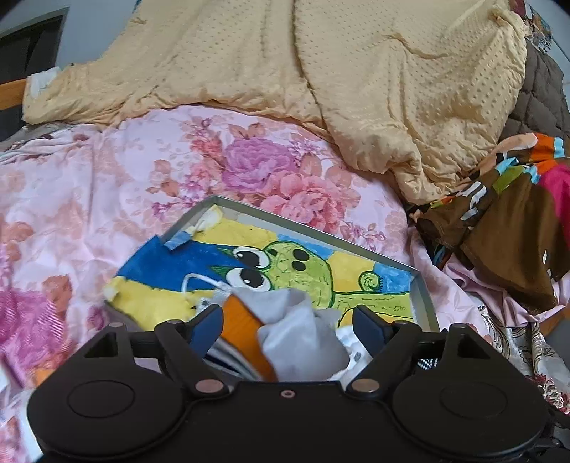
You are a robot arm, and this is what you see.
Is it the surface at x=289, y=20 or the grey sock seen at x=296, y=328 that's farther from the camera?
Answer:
the surface at x=289, y=20
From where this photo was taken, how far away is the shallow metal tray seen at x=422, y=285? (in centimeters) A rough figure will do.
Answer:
about 38 centimeters
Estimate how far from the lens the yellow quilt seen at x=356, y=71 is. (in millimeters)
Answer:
about 596 millimeters
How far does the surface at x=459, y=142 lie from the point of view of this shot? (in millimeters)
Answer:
about 457 millimeters
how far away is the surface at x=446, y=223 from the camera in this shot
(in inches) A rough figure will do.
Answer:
about 16 inches
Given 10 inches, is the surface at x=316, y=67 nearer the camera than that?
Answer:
no
